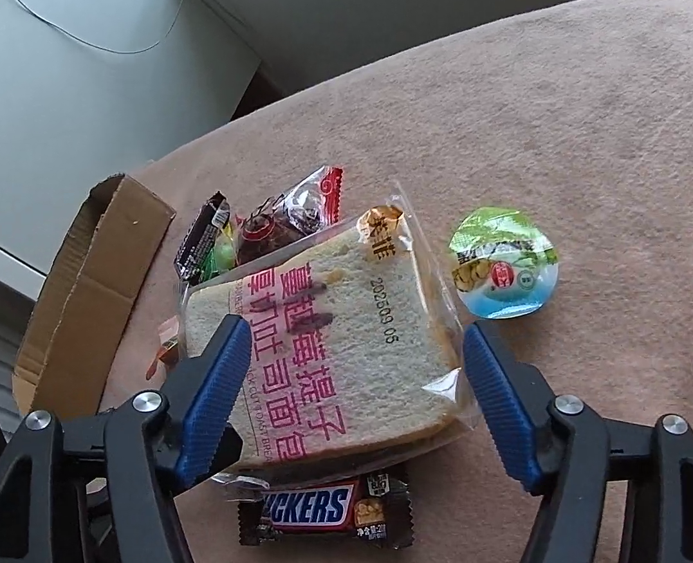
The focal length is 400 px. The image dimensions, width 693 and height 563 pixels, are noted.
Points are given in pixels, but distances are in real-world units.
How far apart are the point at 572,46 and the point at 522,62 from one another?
0.107ft

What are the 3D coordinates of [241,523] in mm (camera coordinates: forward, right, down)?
(154, -47, 113)

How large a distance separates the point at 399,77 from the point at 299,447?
9.10 inches

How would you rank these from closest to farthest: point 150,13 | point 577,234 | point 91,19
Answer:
point 577,234 → point 91,19 → point 150,13

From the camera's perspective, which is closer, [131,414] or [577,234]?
[131,414]

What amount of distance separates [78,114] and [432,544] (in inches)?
26.26

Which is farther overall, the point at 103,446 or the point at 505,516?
the point at 505,516

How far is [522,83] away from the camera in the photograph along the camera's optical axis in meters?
0.178

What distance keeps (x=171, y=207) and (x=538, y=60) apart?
1.105 ft

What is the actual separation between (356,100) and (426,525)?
0.841 feet

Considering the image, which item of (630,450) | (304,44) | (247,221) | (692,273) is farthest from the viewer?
(304,44)

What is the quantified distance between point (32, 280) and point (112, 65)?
373 mm

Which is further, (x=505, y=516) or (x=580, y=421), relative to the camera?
(x=505, y=516)

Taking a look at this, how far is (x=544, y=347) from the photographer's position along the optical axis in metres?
0.131

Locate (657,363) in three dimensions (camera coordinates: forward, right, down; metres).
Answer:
(0.101, 0.103, 0.032)

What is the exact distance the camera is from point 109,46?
0.495 metres

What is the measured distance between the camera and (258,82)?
81.6 centimetres

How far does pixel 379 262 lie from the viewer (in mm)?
132

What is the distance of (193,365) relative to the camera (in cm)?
9.8

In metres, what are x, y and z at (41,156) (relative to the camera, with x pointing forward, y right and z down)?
(0.432, -0.449, -0.161)

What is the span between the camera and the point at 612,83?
144 millimetres

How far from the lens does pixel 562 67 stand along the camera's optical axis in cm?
16.6

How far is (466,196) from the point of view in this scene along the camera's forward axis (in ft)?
0.577
